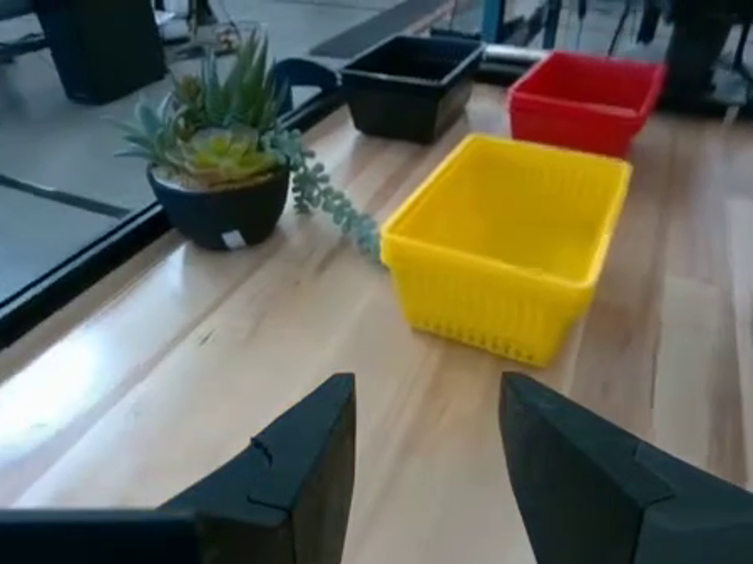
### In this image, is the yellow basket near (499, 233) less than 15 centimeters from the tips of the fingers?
no

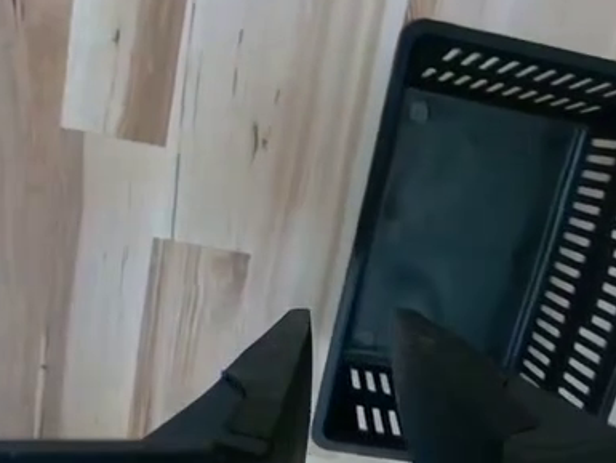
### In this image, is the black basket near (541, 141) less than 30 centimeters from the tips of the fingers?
yes

